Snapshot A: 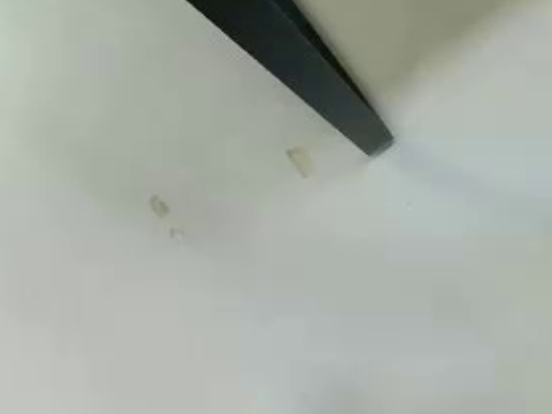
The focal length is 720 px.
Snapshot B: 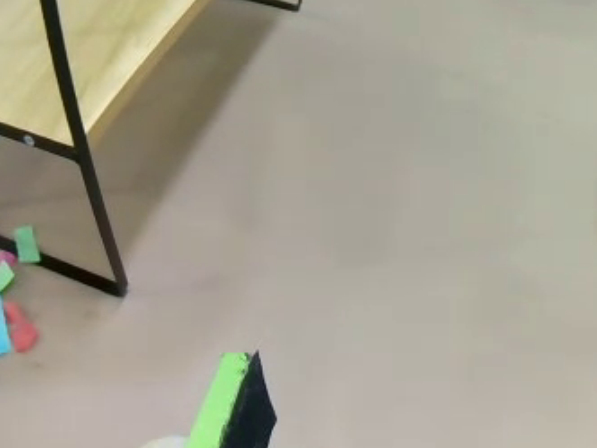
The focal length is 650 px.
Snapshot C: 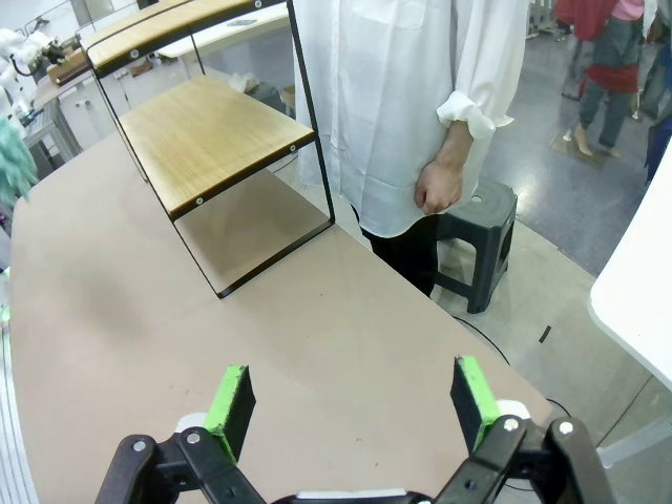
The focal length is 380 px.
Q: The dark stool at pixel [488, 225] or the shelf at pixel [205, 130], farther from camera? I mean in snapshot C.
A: the dark stool
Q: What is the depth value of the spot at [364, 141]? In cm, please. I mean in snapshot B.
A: approx. 59.9 cm
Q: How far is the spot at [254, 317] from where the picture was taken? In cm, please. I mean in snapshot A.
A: approx. 26.0 cm
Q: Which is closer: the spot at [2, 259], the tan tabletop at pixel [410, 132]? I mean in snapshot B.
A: the spot at [2, 259]
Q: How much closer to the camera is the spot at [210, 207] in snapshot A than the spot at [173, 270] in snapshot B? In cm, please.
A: 23.5 cm
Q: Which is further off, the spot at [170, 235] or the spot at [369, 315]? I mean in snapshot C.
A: the spot at [170, 235]
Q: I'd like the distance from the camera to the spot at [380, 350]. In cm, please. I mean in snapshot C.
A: approx. 43.0 cm
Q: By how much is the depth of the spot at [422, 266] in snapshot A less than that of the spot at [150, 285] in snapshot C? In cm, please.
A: 30.0 cm
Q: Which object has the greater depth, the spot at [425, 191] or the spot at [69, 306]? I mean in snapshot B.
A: the spot at [425, 191]
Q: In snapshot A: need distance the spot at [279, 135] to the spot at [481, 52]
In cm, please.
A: approx. 8.0 cm
